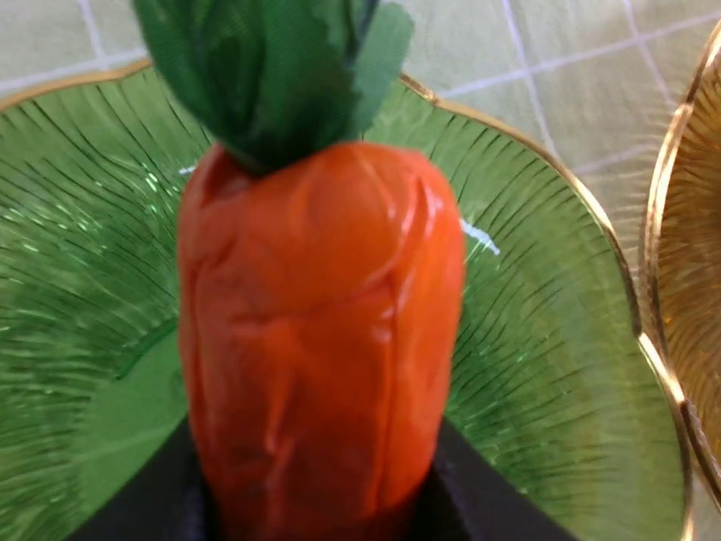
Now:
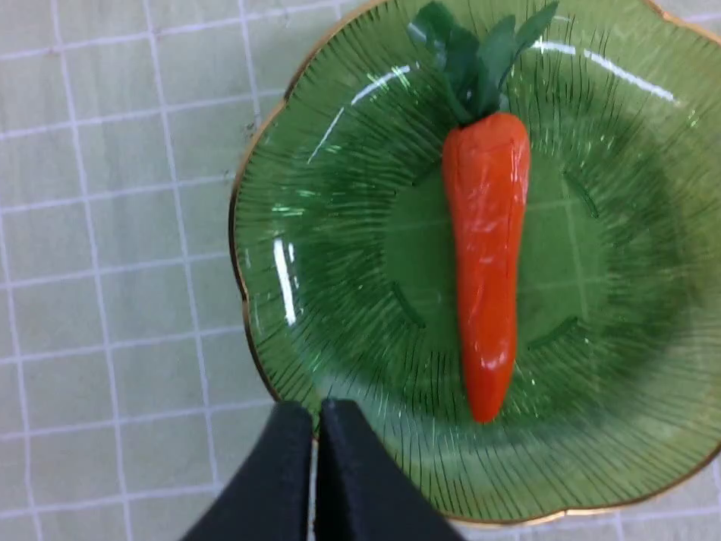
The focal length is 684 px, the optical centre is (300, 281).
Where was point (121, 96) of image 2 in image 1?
out of view
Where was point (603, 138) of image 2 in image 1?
hidden
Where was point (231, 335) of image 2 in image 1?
out of view
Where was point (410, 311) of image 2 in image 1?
out of view
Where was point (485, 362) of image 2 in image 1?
out of view
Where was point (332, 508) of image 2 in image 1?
on the gripper
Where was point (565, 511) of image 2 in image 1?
out of view
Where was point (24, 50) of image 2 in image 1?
out of view
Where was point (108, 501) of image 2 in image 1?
out of view
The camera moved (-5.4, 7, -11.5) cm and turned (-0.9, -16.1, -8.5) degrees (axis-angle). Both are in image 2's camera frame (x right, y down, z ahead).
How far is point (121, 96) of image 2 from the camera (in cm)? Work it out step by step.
Same point in image 1: out of view, so can't triangulate
Estimated depth ~ 35.5 cm
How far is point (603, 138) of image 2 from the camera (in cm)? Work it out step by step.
Same point in image 1: hidden, so can't triangulate
Estimated depth ~ 32.7 cm
